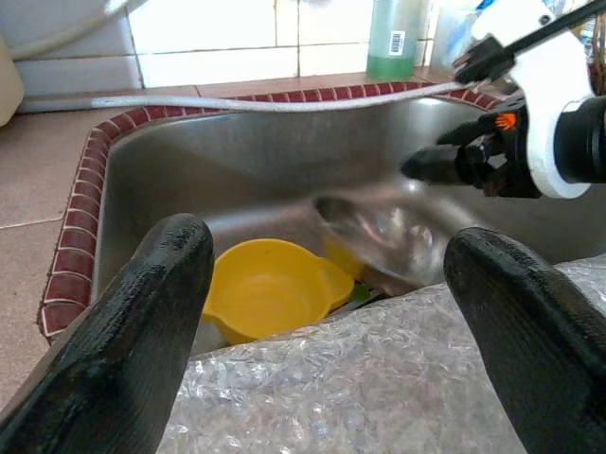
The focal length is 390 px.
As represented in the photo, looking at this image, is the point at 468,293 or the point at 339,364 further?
the point at 339,364

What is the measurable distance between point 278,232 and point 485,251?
1.233 ft

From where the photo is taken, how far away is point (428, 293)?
140 millimetres

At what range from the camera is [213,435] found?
0.327 feet

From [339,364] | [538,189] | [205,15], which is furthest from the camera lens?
[205,15]

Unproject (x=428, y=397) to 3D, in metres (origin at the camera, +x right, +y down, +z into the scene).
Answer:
(0.035, 0.050, 0.111)

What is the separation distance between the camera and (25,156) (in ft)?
0.948

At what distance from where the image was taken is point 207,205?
435 millimetres

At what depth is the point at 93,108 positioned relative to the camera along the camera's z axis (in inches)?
14.66

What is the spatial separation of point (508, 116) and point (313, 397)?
7.99 inches

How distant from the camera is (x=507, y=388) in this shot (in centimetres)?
7.6

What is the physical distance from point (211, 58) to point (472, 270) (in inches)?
17.41

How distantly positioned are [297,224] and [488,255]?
38.8 cm

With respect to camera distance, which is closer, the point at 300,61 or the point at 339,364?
the point at 339,364

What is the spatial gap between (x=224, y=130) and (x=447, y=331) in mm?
338

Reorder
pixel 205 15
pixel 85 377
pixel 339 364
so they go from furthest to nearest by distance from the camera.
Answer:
pixel 205 15 → pixel 339 364 → pixel 85 377

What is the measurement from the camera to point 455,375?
0.117m

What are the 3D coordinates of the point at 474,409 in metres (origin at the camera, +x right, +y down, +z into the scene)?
(0.048, 0.053, 0.110)

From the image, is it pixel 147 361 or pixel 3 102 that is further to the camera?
pixel 3 102

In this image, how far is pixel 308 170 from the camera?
0.470 meters

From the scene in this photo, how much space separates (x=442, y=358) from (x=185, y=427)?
0.256 ft

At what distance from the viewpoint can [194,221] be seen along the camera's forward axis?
0.316 feet

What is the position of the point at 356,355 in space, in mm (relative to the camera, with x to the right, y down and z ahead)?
(15, 40, 119)
